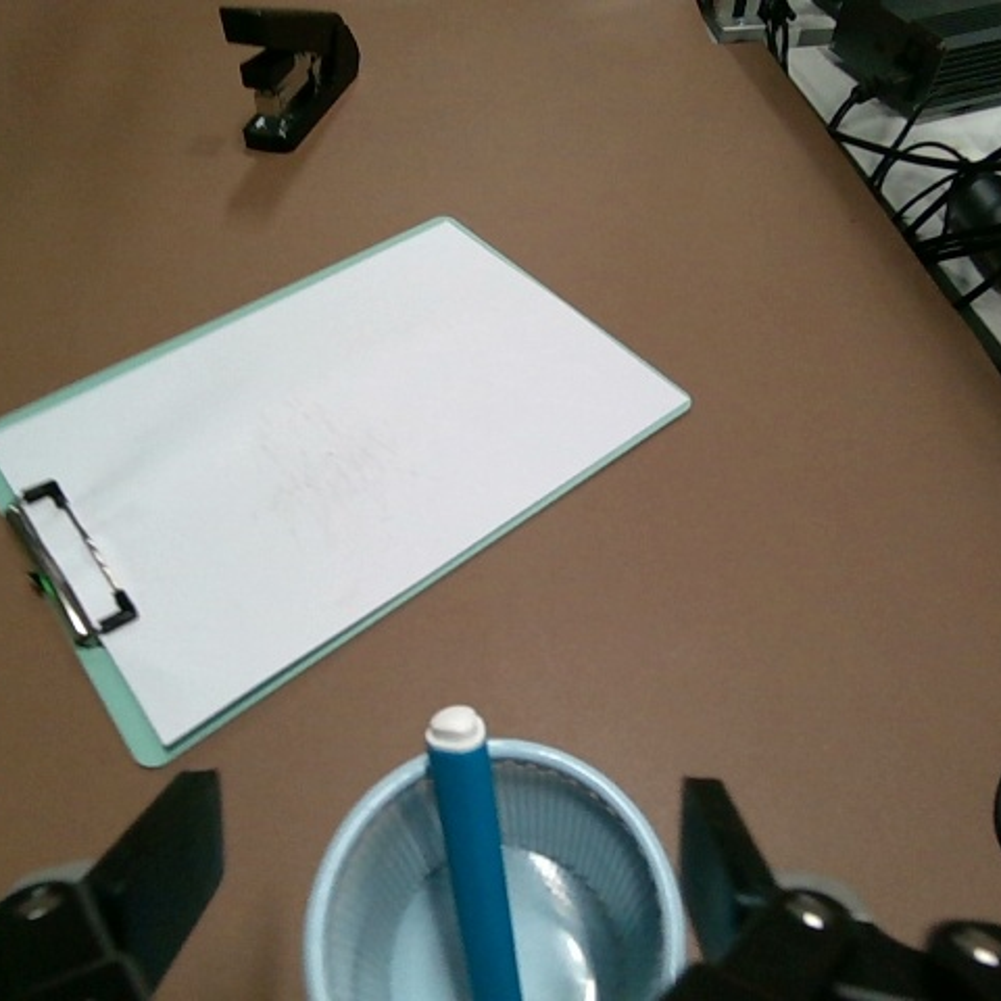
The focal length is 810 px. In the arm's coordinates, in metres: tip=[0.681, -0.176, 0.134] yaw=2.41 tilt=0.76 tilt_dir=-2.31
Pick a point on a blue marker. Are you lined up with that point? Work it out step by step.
Blue marker: pixel (457, 735)
Where the gripper would land if it went straight down: (468, 859)
Error right in the image ≈ -0.002 m
Error up in the image ≈ 0.023 m
Image right, in the arm's axes = (cos(yaw), sin(yaw)) = (cos(2.41), sin(2.41)) = (-0.744, 0.668)
Image up, in the arm's axes = (-sin(yaw), cos(yaw)) = (-0.668, -0.744)
Move = error right × image right + error up × image up = -0.002 × (-0.744, 0.668) + 0.023 × (-0.668, -0.744) = (-0.014, -0.018) m
Target = tip + move = (0.681, -0.176) + (-0.014, -0.018) = (0.667, -0.194) m
Distance to move = √((-0.014)² + (-0.018)²) = 0.023 m
Lined up (within 0.02 m)? 0.023 ≥ 0.02, so no
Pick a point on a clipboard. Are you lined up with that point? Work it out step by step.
Clipboard: pixel (230, 499)
Where the gripper would land if it went straight down: (468, 859)
Error right in the image ≈ -0.120 m
Error up in the image ≈ 0.184 m
Image right, in the arm's axes = (cos(yaw), sin(yaw)) = (cos(2.41), sin(2.41)) = (-0.744, 0.668)
Image up, in the arm's axes = (-sin(yaw), cos(yaw)) = (-0.668, -0.744)
Move = error right × image right + error up × image up = -0.120 × (-0.744, 0.668) + 0.184 × (-0.668, -0.744) = (-0.034, -0.217) m
Target = tip + move = (0.681, -0.176) + (-0.034, -0.217) = (0.647, -0.393) m
Distance to move = √((-0.034)² + (-0.217)²) = 0.220 m
Lined up (within 0.02 m)? 0.220 ≥ 0.02, so no
